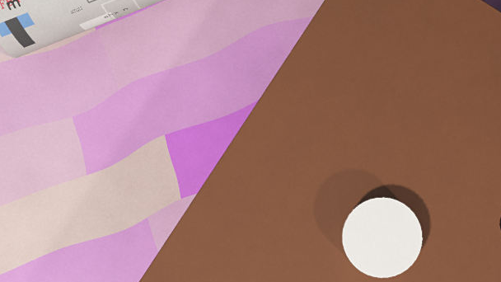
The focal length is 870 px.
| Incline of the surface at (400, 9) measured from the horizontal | 0° |
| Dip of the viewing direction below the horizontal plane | 83° |
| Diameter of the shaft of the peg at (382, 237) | 3 centimetres |
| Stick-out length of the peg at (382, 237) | 1 centimetre |
